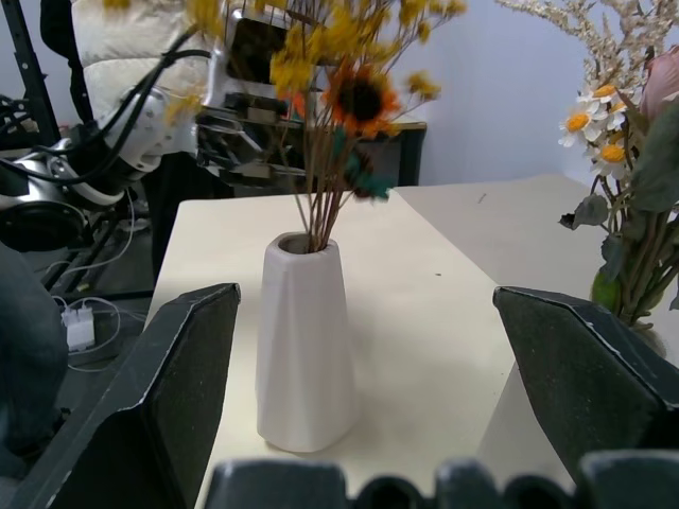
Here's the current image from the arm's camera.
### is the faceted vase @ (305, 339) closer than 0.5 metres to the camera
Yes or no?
Yes

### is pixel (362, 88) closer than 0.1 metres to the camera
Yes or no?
No

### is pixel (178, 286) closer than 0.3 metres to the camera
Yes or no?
No

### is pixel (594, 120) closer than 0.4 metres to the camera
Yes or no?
Yes

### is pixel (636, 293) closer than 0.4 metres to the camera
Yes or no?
Yes

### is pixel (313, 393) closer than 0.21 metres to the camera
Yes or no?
No

